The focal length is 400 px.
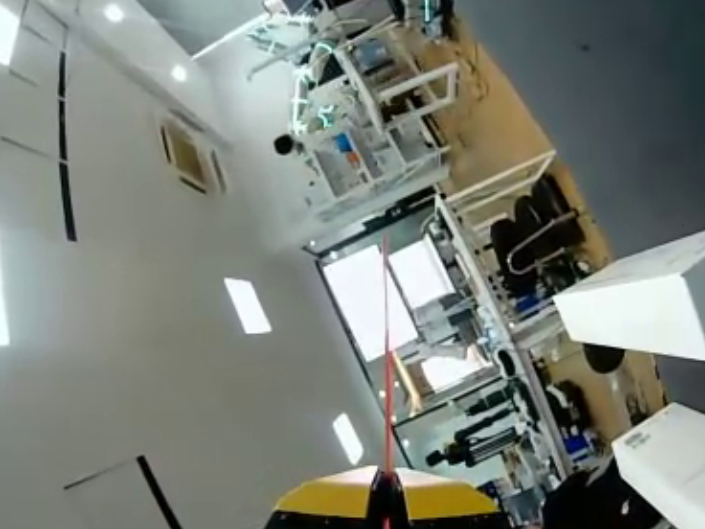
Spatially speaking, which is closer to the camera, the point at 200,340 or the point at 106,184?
the point at 106,184

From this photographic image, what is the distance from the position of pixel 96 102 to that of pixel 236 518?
3274 mm

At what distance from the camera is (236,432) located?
2.701 m

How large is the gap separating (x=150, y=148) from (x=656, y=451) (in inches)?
155.90

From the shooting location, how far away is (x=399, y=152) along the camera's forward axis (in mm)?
4536

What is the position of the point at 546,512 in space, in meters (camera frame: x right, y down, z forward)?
(0.833, 1.074, 1.365)

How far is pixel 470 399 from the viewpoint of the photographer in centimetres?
572.5

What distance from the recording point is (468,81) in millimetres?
2733

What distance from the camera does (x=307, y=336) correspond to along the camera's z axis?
514.5cm

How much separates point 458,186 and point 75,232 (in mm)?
4222

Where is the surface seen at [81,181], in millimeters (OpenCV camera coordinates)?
(-1809, -584, 2210)

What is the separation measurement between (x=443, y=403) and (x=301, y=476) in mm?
3156

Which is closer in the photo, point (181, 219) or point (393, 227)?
point (181, 219)

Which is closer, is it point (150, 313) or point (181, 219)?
point (150, 313)

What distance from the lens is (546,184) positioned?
7.097ft

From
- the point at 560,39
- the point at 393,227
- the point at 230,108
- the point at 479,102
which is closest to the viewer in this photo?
the point at 560,39

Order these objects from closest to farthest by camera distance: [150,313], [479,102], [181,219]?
[150,313]
[479,102]
[181,219]

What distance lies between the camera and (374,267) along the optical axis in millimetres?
2356

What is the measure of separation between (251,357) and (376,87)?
3.416 meters

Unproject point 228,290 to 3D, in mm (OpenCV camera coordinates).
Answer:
(-1178, 231, 3719)

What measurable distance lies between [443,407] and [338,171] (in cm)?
376.6

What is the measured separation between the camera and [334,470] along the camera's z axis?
3868 mm

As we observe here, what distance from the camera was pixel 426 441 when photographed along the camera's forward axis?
18.844ft
